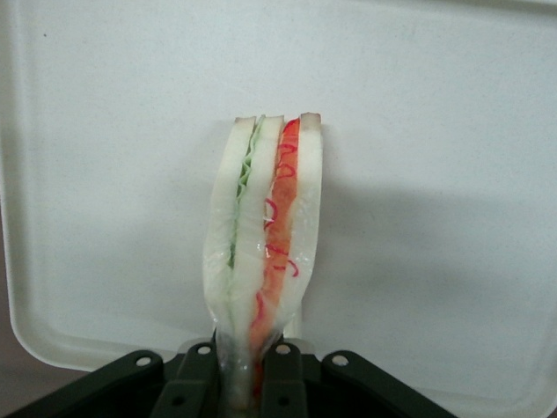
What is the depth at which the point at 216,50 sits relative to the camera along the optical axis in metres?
0.19

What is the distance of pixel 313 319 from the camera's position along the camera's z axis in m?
0.23

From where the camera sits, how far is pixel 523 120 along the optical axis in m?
0.19

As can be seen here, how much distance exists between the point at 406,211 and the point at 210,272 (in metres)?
0.13

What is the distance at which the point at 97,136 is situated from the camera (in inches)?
8.24

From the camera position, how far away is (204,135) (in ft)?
0.67

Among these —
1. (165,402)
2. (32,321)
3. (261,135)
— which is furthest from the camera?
(32,321)

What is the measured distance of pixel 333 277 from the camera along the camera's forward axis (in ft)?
0.73

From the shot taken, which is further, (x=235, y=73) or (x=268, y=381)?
(x=235, y=73)

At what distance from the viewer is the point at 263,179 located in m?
0.15

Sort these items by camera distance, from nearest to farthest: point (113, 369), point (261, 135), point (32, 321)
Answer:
point (113, 369) → point (261, 135) → point (32, 321)

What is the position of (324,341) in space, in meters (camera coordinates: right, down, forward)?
(0.032, 0.091, 0.234)

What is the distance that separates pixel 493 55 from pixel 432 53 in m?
0.03

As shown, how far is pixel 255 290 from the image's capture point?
0.13 metres

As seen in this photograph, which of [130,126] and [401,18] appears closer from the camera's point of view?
[401,18]

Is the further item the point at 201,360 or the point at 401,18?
the point at 401,18

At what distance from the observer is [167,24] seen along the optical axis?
0.19 meters

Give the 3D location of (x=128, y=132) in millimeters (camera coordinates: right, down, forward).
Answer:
(-91, -46, 207)

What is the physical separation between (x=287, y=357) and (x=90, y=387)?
0.193 feet

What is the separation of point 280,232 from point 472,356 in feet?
0.61

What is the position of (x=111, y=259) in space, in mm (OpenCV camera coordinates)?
(-113, 34, 229)

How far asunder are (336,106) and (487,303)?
16.0cm

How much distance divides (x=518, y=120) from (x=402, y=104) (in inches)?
2.60
